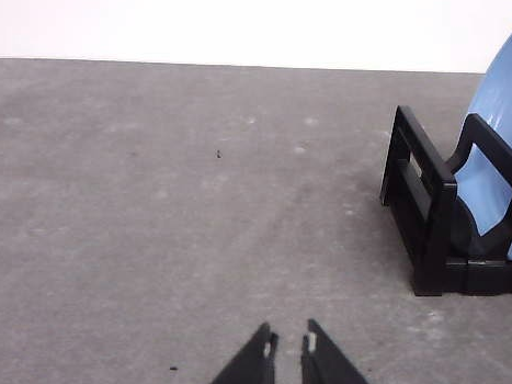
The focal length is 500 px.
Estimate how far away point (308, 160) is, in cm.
46.4
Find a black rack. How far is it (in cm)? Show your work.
Position in the image: (454, 260)
Opposite edges: (502, 293), (504, 140)
Size in pixels = sqrt((504 - 502)**2 + (293 - 140)**2) = 153 px
Real size ~ 9.7 cm
Distance = focal length * real size / size in pixels = 500 * 9.7 / 153 = 31.7 cm
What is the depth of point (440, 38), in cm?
69.5
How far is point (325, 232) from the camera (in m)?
0.366
